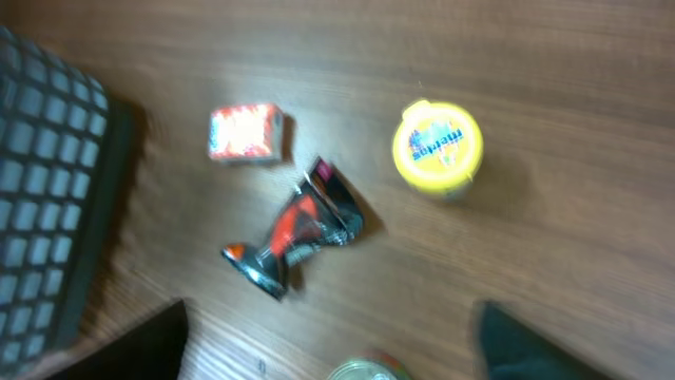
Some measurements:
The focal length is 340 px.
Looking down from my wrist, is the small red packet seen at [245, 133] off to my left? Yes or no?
yes

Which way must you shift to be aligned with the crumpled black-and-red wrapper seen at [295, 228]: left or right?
I'm going with left.

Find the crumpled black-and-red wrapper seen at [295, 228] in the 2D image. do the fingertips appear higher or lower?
The fingertips are lower in the 2D image.

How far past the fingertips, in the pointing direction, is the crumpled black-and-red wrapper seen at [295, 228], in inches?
Still 7.6 in.

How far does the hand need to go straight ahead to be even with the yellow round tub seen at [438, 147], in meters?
0.137 m in the pointing direction.

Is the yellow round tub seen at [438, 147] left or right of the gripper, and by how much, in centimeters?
Roughly 6.5 cm to the right for the yellow round tub seen at [438, 147].

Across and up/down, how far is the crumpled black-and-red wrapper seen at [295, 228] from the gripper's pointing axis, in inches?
In the gripper frame, pointing the fingers straight at the crumpled black-and-red wrapper seen at [295, 228] calls for a shift of 1.4 in to the left and 3.5 in down.

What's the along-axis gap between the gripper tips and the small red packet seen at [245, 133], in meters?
Looks like 0.256 m.

